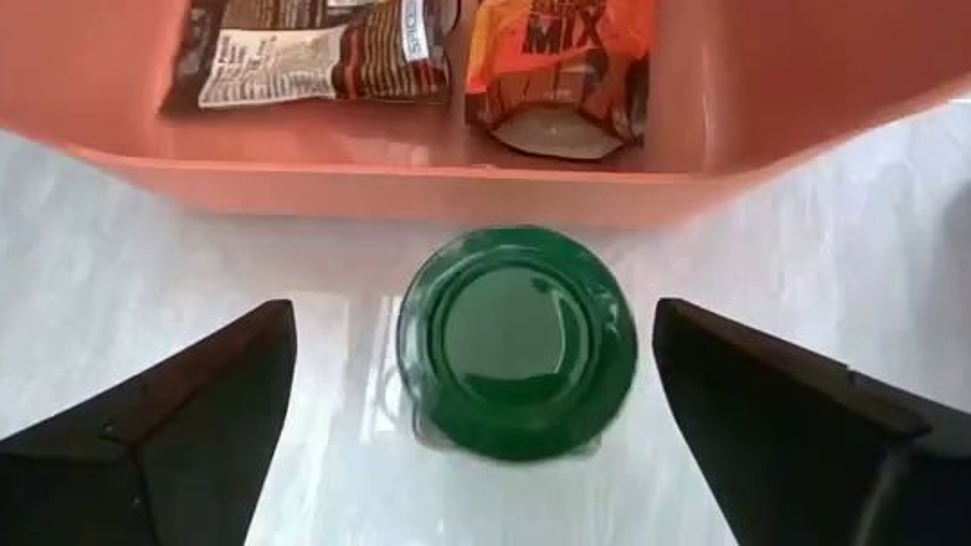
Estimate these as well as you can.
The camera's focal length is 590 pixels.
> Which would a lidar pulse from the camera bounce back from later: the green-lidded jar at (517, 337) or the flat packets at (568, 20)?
The flat packets.
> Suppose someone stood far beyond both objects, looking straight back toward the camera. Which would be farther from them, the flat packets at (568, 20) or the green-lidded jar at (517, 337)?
The green-lidded jar.
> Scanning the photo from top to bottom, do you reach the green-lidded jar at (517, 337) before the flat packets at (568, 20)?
No.
